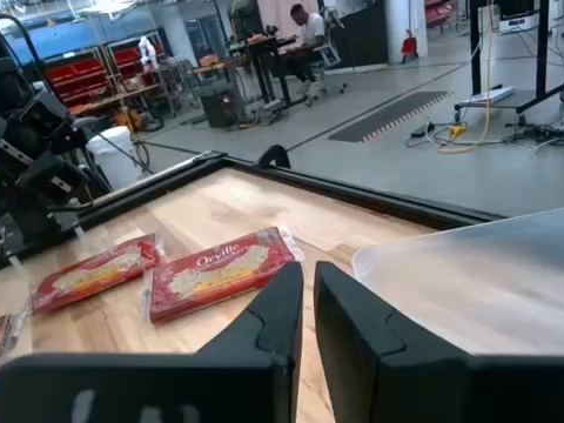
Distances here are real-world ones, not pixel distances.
<question>Estimate the distance that separates pixel (11, 242) and pixel (503, 337). Roughly is fine.</question>
<answer>60 cm</answer>
<question>Estimate the distance that separates pixel (20, 193) and pixel (199, 343). Roughly is fine.</question>
<answer>39 cm</answer>
<question>Estimate the distance that separates pixel (242, 241) and pixel (468, 337). Roughly is fine.</question>
<answer>23 cm</answer>
<question>I'd like the distance from the camera to pixel (11, 242). Roughly is fine.</question>
<answer>53 cm</answer>
<question>What depth does the camera see pixel (242, 241) at? Roughly is fine.</question>
<answer>40 cm</answer>
<question>Quick one: depth of pixel (20, 193)? Roughly is fine.</question>
<answer>51 cm</answer>
<question>What's the distance to pixel (371, 396) from the camera position? Roughly is fine.</question>
<answer>6 cm</answer>
<question>Distance of pixel (468, 337) from camera < 40 cm? Reply YES or NO.</question>
<answer>YES</answer>
